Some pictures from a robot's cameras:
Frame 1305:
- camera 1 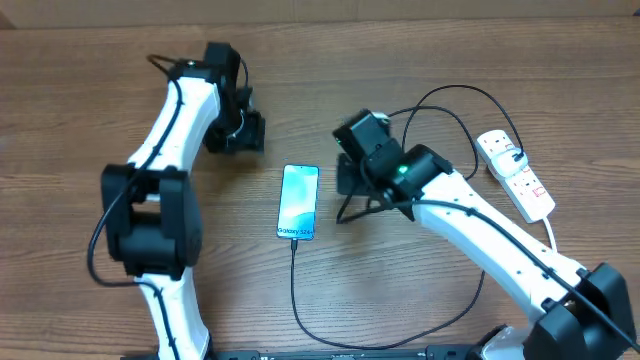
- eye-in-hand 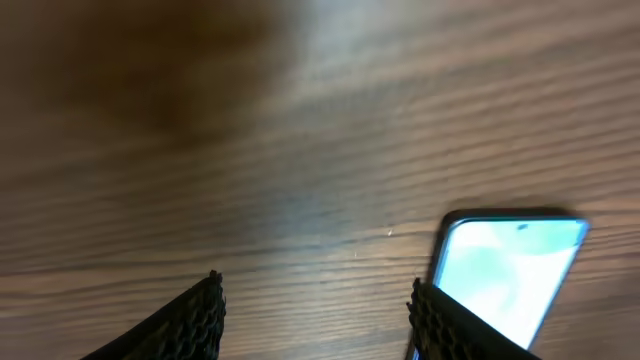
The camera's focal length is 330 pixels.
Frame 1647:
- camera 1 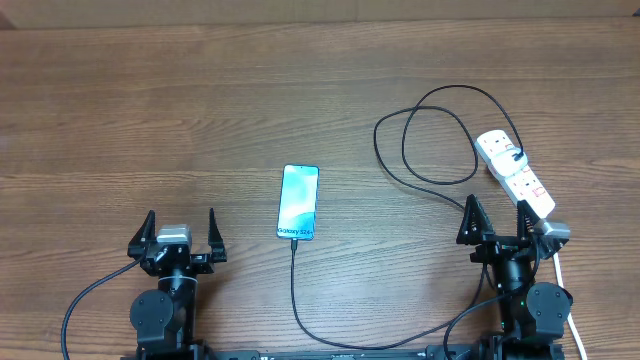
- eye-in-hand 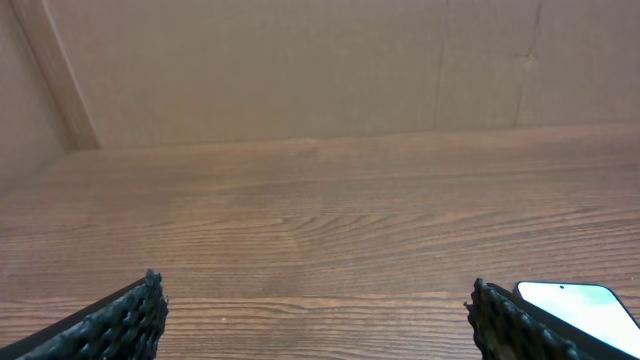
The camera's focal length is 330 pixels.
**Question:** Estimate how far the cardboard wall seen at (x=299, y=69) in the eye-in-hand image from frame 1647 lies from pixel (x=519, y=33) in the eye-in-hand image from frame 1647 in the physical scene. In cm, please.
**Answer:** 36.5

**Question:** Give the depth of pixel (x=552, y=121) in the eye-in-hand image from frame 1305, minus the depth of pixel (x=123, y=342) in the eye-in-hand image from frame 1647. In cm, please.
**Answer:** 6.7

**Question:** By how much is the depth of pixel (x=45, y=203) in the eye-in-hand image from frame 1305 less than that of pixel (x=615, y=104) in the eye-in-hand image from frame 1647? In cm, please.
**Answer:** 43.7

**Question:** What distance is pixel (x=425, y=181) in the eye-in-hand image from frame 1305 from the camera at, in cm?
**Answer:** 14.9

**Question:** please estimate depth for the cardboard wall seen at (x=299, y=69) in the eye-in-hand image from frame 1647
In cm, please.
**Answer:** 56.6

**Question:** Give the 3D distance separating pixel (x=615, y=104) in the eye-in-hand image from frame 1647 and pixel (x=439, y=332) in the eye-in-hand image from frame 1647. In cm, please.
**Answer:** 58.1

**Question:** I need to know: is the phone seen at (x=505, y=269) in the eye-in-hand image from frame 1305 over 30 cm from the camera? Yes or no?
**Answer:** No.

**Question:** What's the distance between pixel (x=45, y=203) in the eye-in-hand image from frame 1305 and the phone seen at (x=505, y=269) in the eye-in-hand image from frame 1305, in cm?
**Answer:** 21.3

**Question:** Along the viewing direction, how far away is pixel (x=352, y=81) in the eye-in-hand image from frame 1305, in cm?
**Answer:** 12.6

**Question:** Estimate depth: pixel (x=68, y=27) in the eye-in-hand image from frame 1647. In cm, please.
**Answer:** 55.2

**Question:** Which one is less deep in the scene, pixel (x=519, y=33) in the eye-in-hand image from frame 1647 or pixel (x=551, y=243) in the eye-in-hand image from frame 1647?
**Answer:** pixel (x=551, y=243) in the eye-in-hand image from frame 1647

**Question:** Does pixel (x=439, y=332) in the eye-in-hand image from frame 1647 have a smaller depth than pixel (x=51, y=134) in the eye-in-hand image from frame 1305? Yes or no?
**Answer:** No.

